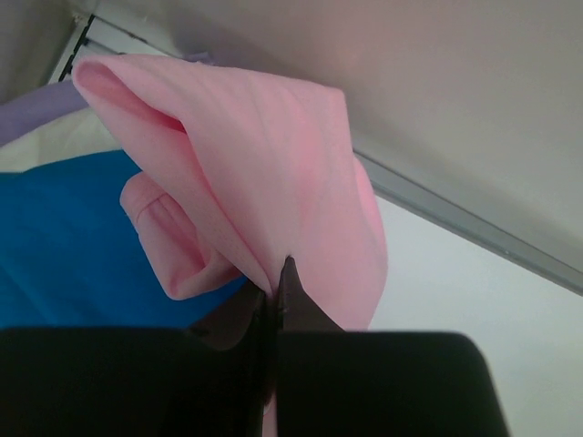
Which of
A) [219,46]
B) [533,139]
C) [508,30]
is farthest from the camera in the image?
[219,46]

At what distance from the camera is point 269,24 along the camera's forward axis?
0.240 meters

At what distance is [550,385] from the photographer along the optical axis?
51.0 centimetres

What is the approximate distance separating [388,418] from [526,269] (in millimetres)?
578

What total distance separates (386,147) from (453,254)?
178 millimetres

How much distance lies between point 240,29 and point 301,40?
47mm

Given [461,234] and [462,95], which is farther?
[461,234]

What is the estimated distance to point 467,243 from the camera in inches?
18.07

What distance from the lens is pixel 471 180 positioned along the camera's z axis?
371mm

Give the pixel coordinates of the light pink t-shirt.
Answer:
[273, 155]

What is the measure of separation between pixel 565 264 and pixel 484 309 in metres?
0.185

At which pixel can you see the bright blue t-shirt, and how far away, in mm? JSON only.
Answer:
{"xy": [64, 236], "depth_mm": 197}

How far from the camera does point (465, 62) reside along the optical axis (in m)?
0.212

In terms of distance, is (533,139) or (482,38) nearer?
(482,38)

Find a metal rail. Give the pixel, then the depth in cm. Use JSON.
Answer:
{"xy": [474, 227], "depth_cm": 47.0}

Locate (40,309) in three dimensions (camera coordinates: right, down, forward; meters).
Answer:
(-0.138, 0.048, 0.195)

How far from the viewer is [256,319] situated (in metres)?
0.085

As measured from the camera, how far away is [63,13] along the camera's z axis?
301 millimetres

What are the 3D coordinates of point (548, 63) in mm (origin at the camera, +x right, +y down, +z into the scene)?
(140, -87, 193)

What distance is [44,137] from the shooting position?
0.846ft
